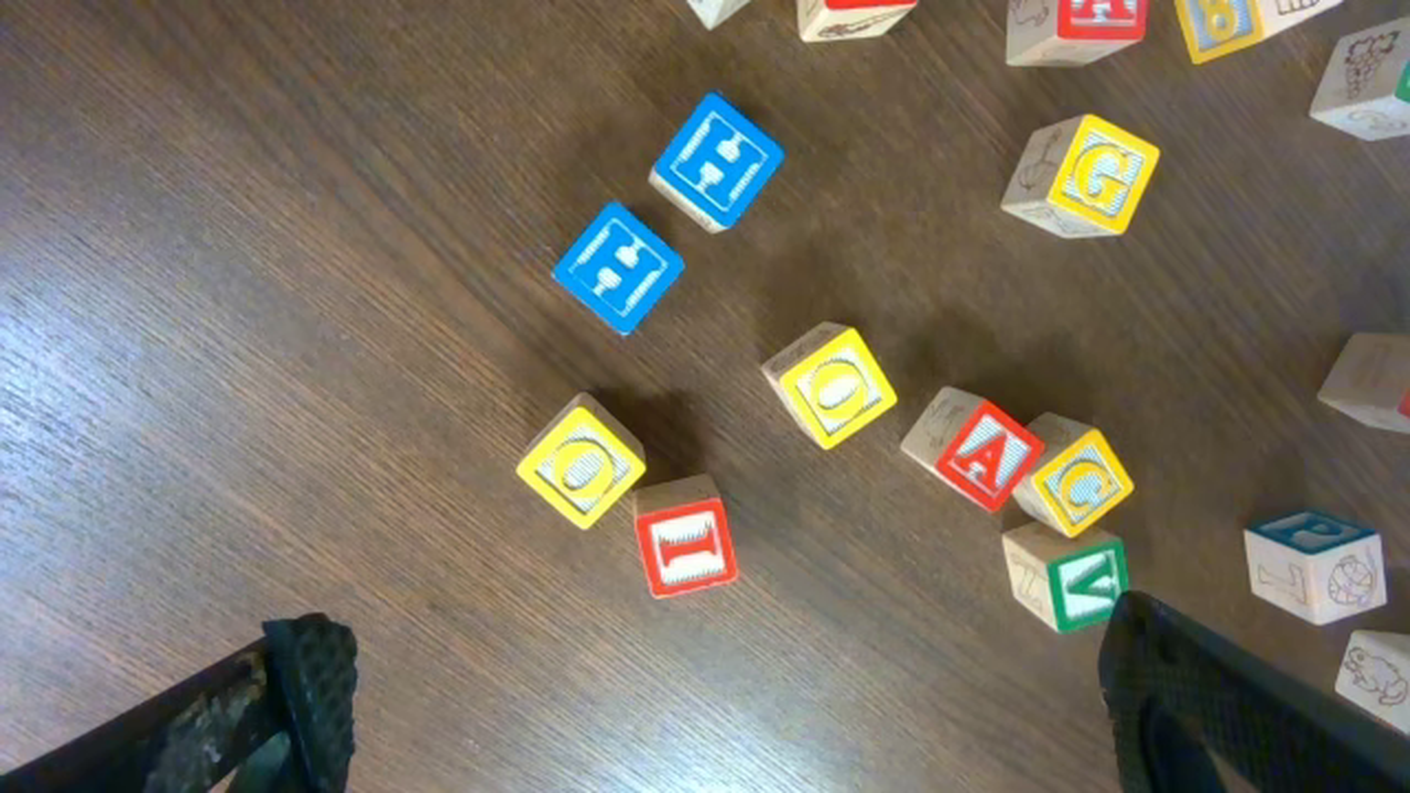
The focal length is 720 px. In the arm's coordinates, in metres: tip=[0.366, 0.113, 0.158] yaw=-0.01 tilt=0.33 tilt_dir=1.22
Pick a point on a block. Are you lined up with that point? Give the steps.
Block: at (584, 459)
Spot straight below the gripper: (650, 425)
Gap right in the picture: about -0.022 m
Gap up in the picture: about -0.005 m
Picture right, in the arm's axes = (cos(yaw), sin(yaw)) = (cos(-0.01), sin(-0.01)) = (1.000, -0.010)
Picture up, in the arm's axes = (-sin(yaw), cos(yaw)) = (0.010, 1.000)
Move = gap right * picture right + gap up * picture up = -0.022 * (1.000, -0.010) + (-0.005) * (0.010, 1.000) = (-0.022, -0.005) m
Target = tip + move = (0.366, 0.113) + (-0.022, -0.005) = (0.344, 0.108) m
Distance to move = sqrt((-0.022)^2 + (-0.005)^2) = 0.023 m
Lined up (within 0.02 m)? 0.023 >= 0.02, so no
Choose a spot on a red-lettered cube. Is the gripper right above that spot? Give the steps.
Red-lettered cube: at (684, 527)
Spot straight below the gripper: (650, 425)
Gap right in the picture: about 0.010 m
Gap up in the picture: about -0.029 m
Picture right, in the arm's axes = (cos(yaw), sin(yaw)) = (cos(-0.01), sin(-0.01)) = (1.000, -0.010)
Picture up, in the arm's axes = (-sin(yaw), cos(yaw)) = (0.010, 1.000)
Move = gap right * picture right + gap up * picture up = 0.010 * (1.000, -0.010) + (-0.029) * (0.010, 1.000) = (0.010, -0.029) m
Target = tip + move = (0.366, 0.113) + (0.010, -0.029) = (0.376, 0.084) m
Distance to move = sqrt(0.010^2 + (-0.029)^2) = 0.031 m
Lined up (within 0.02 m)? 0.031 >= 0.02, so no
